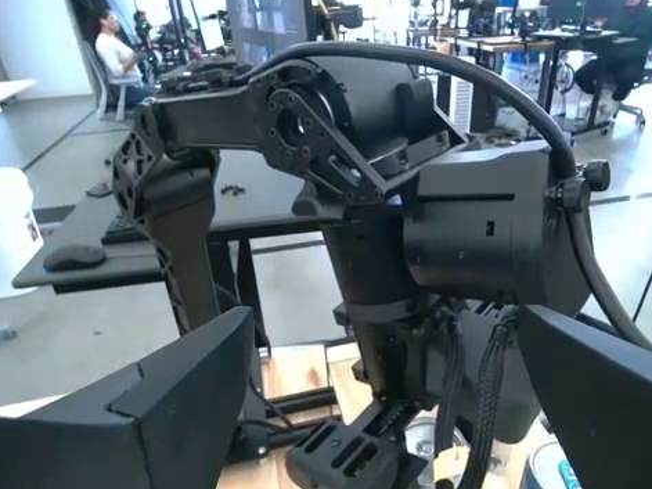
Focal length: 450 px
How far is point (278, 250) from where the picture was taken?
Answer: 274.7 centimeters
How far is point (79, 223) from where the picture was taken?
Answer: 110.1 centimeters
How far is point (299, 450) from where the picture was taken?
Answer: 24.0 centimeters
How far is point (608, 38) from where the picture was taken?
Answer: 364.5 centimeters
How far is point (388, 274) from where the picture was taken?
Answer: 22.9 centimeters
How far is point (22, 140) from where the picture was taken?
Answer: 459.6 centimeters
